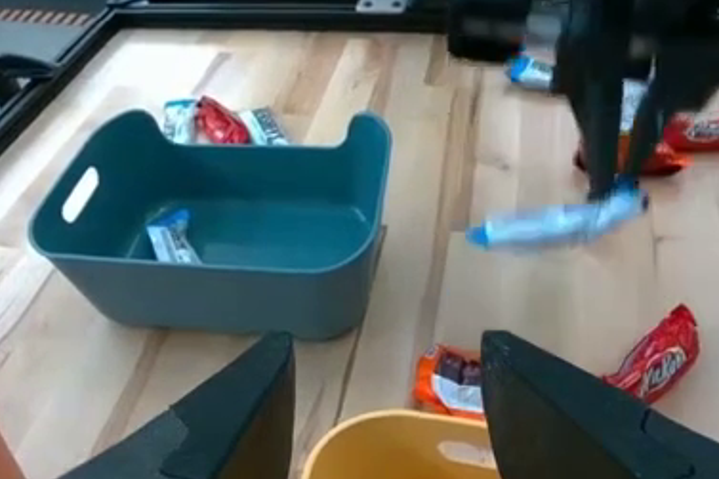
* **jaw tip to the teal basket at pixel (283, 203) distance:** 35 cm
* **the red candy at pixel (664, 354) sideways distance from gripper:** right: 16 cm
* **hand-frame displacement to the yellow basket at pixel (401, 462):** right: 2 cm, then down: 12 cm, then forward: 12 cm
* **the red candy at pixel (664, 354) along-axis offset from the gripper tips:** 19 cm
